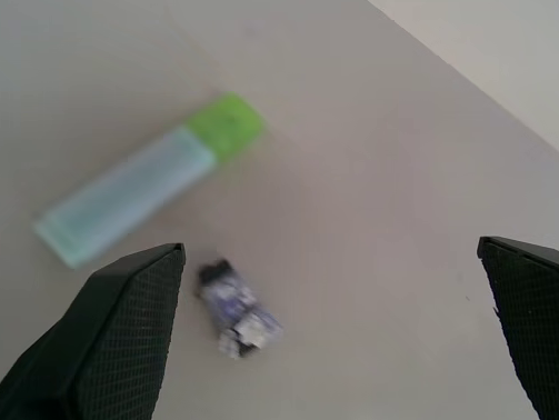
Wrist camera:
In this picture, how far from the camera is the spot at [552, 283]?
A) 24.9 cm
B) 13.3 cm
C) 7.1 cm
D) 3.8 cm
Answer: C
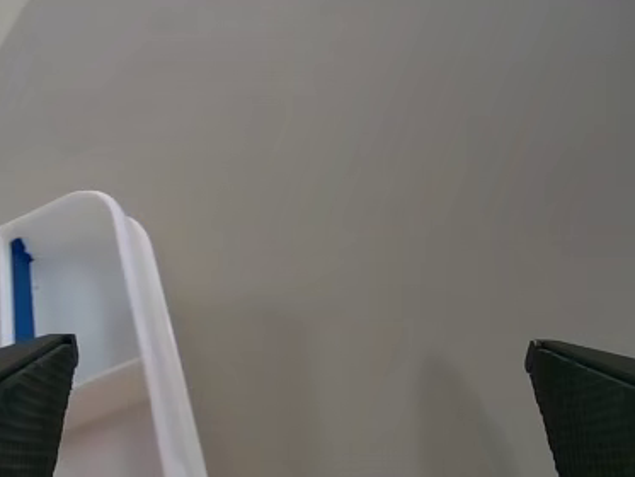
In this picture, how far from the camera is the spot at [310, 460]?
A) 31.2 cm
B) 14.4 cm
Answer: B
